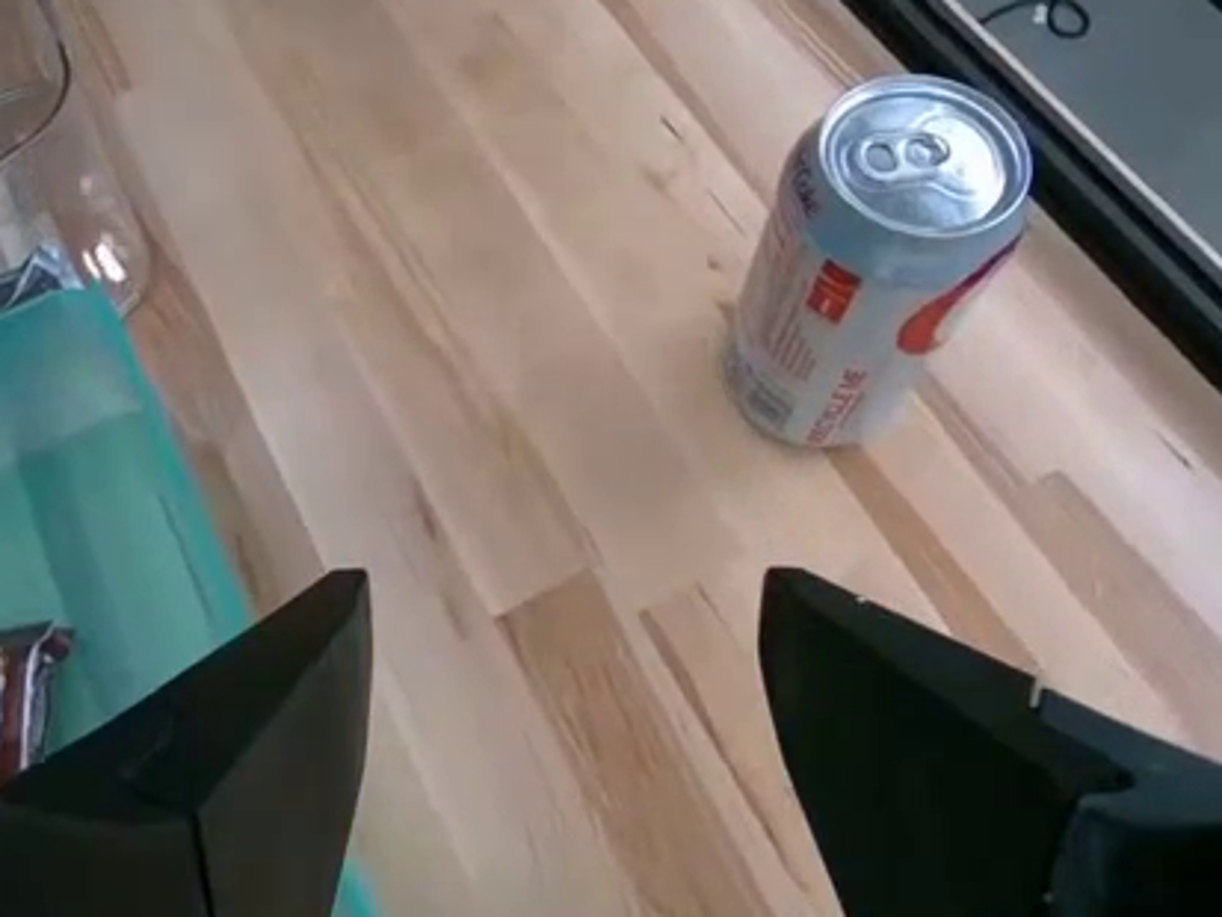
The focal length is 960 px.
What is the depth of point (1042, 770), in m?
0.062
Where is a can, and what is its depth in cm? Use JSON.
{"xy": [900, 202], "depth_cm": 24.5}
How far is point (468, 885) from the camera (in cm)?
29.7
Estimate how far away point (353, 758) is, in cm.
9.5
